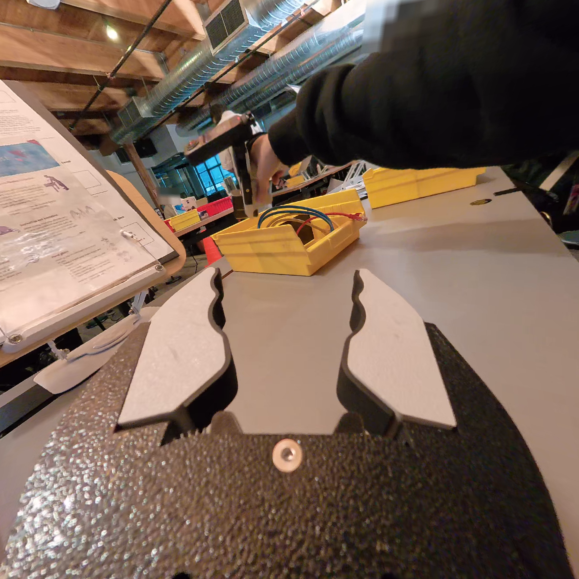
Out of the grey table at (438, 282) and the spot at pixel (11, 92), closest to the camera is the grey table at (438, 282).
The distance from the camera to the spot at pixel (191, 345) is 0.08 metres.
Looking at the spot at pixel (128, 342) and the spot at pixel (376, 238), the camera sits closer to the spot at pixel (128, 342).
The real-world distance between the spot at pixel (194, 10) and the spot at pixel (191, 345) is approximately 5.44 metres.
Looking through the camera, the spot at pixel (335, 189) is about 1.40 metres away.
Seen from the camera, the spot at pixel (359, 72) lies at a depth of 0.28 metres.
Measured from the camera, the spot at pixel (194, 10) is 3.49 metres away.
